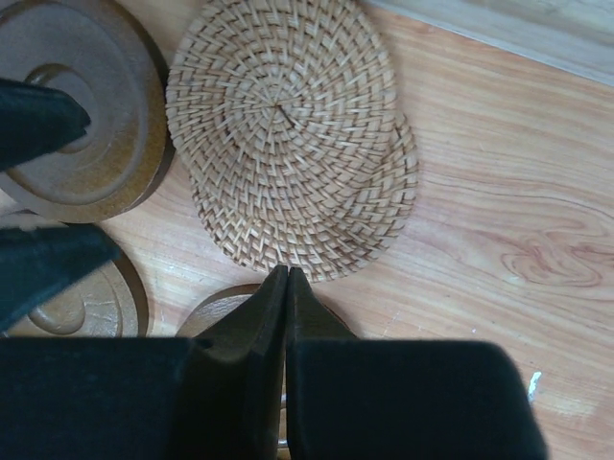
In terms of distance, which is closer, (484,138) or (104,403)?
(104,403)

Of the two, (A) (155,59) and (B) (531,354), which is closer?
(A) (155,59)

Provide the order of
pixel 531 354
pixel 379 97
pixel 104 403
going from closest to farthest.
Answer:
pixel 104 403 < pixel 379 97 < pixel 531 354

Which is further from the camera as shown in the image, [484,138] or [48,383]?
[484,138]

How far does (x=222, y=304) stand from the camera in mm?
196

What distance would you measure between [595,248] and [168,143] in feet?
0.67

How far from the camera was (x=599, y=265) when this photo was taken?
17.0 cm

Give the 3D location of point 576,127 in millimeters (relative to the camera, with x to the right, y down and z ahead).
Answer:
(114, -42, 155)

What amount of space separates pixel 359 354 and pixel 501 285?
16.9cm

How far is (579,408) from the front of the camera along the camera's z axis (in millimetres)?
194

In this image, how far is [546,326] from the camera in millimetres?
182

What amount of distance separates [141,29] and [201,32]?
31mm

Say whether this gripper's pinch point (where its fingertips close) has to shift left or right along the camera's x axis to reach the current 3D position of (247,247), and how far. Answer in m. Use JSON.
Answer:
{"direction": "left", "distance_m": 0.022}

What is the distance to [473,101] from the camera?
0.16 metres

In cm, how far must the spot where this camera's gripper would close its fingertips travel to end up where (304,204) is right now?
3.8

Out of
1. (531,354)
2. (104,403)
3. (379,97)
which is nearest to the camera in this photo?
(104,403)

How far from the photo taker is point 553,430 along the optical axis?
0.20 metres

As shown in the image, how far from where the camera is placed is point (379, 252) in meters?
0.18

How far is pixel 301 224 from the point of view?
0.587 ft

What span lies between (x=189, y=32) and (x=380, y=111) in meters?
0.09

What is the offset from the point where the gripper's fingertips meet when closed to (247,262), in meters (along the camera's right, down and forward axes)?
(-0.022, -0.002, 0.039)

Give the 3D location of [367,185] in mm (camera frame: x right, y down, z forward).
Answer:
(29, -19, 170)

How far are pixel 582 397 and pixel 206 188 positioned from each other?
0.22m

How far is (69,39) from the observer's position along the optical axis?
0.536ft

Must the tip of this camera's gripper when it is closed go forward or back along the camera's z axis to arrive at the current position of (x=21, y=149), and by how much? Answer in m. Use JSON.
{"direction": "back", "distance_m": 0.042}

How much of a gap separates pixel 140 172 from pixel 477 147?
0.504 feet

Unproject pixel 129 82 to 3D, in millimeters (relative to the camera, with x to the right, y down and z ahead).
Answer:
(-78, -65, 165)
